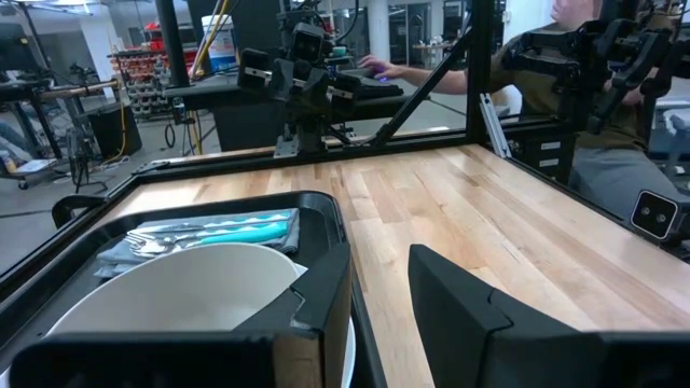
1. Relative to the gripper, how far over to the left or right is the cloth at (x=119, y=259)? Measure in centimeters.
29.2 centimeters to the left
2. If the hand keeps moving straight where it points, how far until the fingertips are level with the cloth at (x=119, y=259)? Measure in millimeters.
~275 millimeters
